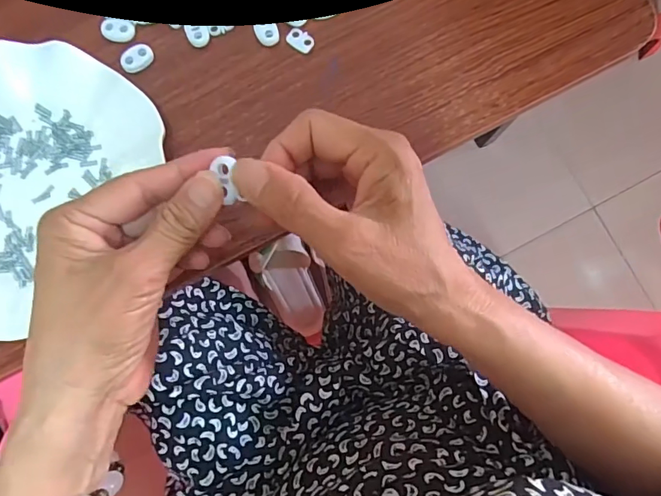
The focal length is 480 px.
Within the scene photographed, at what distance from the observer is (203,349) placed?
397 millimetres

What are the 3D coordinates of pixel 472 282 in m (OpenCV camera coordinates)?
(0.071, 0.017, 0.238)

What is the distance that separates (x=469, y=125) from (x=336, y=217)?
0.549 ft

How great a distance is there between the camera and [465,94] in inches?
13.04

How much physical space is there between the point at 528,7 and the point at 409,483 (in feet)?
1.091

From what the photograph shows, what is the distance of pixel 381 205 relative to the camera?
0.714 ft

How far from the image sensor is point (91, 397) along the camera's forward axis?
0.197 metres

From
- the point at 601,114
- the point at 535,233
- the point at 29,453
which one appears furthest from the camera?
the point at 601,114

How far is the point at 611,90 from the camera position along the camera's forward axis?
40.83 inches

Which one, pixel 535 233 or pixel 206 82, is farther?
pixel 535 233

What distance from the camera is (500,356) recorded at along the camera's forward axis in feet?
0.787

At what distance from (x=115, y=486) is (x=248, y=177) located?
0.161 meters

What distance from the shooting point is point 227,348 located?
0.416 meters

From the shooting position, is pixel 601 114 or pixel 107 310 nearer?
pixel 107 310

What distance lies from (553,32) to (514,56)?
34 mm

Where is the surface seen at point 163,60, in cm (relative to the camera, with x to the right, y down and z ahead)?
(-11.7, -13.1, 33.4)

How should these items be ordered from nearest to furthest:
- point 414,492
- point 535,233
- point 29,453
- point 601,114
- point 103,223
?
point 29,453, point 103,223, point 414,492, point 535,233, point 601,114

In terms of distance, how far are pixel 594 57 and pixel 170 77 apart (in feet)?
0.976

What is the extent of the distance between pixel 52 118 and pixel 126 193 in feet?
0.501

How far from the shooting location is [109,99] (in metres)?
0.313

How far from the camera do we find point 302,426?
39.0 cm

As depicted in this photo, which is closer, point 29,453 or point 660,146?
point 29,453

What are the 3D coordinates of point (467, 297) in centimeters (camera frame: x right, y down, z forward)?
(6.7, 2.4, 23.3)
